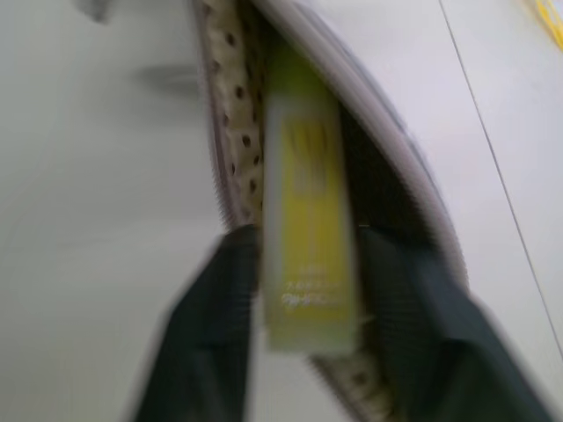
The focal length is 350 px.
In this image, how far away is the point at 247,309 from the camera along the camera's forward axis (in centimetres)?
7.2

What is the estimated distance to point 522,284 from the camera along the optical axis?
259 millimetres

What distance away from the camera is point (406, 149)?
7.3 centimetres

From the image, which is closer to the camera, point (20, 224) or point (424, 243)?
point (424, 243)

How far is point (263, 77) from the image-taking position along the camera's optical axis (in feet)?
0.363

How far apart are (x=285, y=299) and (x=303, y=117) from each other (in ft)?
0.178

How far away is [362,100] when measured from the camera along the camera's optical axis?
0.071m

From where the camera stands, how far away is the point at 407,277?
0.222 ft

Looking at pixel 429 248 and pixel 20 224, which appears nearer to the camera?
pixel 429 248

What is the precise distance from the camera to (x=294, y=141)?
0.337ft

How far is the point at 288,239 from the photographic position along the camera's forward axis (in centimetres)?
9.1

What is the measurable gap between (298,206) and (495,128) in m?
0.272

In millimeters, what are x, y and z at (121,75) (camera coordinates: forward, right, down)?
(160, -72, -63)

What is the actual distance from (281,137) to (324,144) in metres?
0.013

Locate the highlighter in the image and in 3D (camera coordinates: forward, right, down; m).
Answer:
[303,237], at (0.091, 0.007, 0.007)

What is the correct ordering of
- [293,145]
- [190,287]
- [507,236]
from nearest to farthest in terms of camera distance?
[190,287]
[293,145]
[507,236]

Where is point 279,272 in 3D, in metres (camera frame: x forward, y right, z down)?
(0.088, 0.001, 0.016)

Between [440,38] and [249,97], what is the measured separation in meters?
0.255
